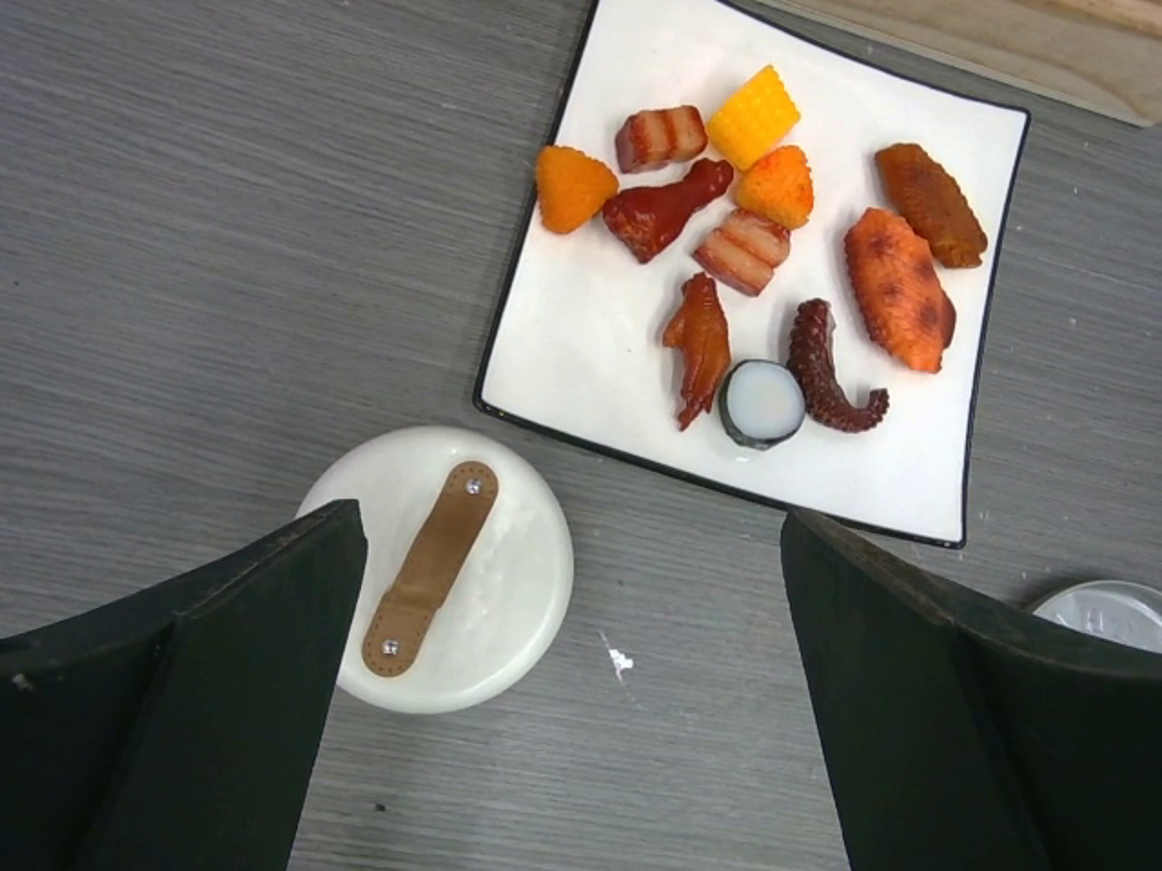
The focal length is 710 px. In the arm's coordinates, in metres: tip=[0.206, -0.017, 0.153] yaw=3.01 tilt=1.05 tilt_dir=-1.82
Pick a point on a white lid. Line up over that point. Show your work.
White lid: pixel (498, 621)
Where the gripper would land: (513, 533)
Offset right in the picture ≈ -0.005 m
Offset up in the picture ≈ -0.032 m
Picture right, in the arm's axes = (cos(yaw), sin(yaw)) = (cos(3.01), sin(3.01)) = (-0.991, 0.131)
Picture up, in the arm's axes = (-sin(yaw), cos(yaw)) = (-0.131, -0.991)
Move = offset right × picture right + offset up × picture up = -0.005 × (-0.991, 0.131) + (-0.032) × (-0.131, -0.991) = (0.009, 0.031) m
New position = tip + move = (0.206, -0.017) + (0.009, 0.031) = (0.215, 0.014) m
Length of the move = √(0.009² + 0.031²) = 0.032 m
Already lined up (within 0.02 m)? 0.032 ≥ 0.02, so no
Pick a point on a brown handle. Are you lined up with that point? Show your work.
Brown handle: pixel (438, 554)
Where the gripper would land: (513, 533)
Offset right in the picture ≈ -0.027 m
Offset up in the picture ≈ -0.008 m
Picture right, in the arm's axes = (cos(yaw), sin(yaw)) = (cos(3.01), sin(3.01)) = (-0.991, 0.131)
Picture up, in the arm's axes = (-sin(yaw), cos(yaw)) = (-0.131, -0.991)
Move = offset right × picture right + offset up × picture up = -0.027 × (-0.991, 0.131) + (-0.008) × (-0.131, -0.991) = (0.028, 0.004) m
New position = tip + move = (0.206, -0.017) + (0.028, 0.004) = (0.234, -0.013) m
Length of the move = √(0.028² + 0.004²) = 0.028 m
Lined up (within 0.02 m)? 0.028 ≥ 0.02, so no
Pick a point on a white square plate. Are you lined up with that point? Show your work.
White square plate: pixel (578, 371)
Where the gripper would land: (513, 533)
Offset right in the picture ≈ 0.025 m
Offset up in the picture ≈ 0.065 m
Picture right, in the arm's axes = (cos(yaw), sin(yaw)) = (cos(3.01), sin(3.01)) = (-0.991, 0.131)
Picture up, in the arm's axes = (-sin(yaw), cos(yaw)) = (-0.131, -0.991)
Move = offset right × picture right + offset up × picture up = 0.025 × (-0.991, 0.131) + 0.065 × (-0.131, -0.991) = (-0.033, -0.061) m
New position = tip + move = (0.206, -0.017) + (-0.033, -0.061) = (0.173, -0.078) m
Length of the move = √((-0.033)² + (-0.061)²) = 0.069 m
Lined up (within 0.02 m)? 0.069 ≥ 0.02, so no
